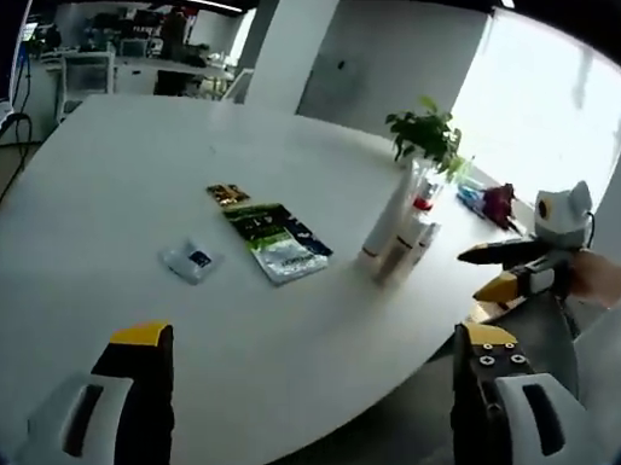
the spot at (190, 93) observed depth:
300.6 cm.
deeper object, the spot at (392, 370) vs the spot at (129, 163):
The spot at (129, 163).
est. distance the spot at (253, 265) to the spot at (129, 163):
32.9 cm.
nearer the camera, the spot at (241, 144) or the spot at (253, 265):
The spot at (253, 265).
the spot at (320, 22) z-depth:
229.1 cm.
the spot at (522, 174) camera range:
171.8 cm.
